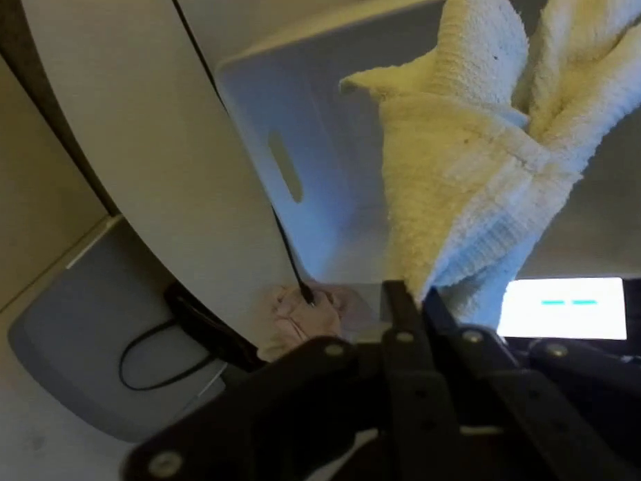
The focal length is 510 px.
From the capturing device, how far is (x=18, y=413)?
1.471 metres

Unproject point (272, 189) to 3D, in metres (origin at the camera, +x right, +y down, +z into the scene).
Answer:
(-0.056, -0.059, 0.593)

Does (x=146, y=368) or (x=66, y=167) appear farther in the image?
(x=66, y=167)

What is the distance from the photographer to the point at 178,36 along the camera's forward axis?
69.8 cm

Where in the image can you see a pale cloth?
(461, 171)

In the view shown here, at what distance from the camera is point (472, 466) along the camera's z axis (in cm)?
8.2

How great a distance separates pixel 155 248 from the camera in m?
1.046

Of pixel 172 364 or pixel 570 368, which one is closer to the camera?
pixel 570 368

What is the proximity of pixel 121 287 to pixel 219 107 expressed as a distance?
578mm

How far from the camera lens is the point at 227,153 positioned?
2.628 ft

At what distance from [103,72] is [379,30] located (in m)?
0.458

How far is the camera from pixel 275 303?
3.304 feet

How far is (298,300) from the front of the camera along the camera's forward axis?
92.4 centimetres

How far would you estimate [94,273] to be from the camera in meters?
1.096

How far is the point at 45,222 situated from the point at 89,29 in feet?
4.079

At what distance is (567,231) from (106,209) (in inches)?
74.45

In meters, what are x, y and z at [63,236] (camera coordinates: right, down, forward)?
(-0.934, -0.016, 1.836)

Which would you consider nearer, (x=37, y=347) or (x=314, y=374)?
(x=314, y=374)
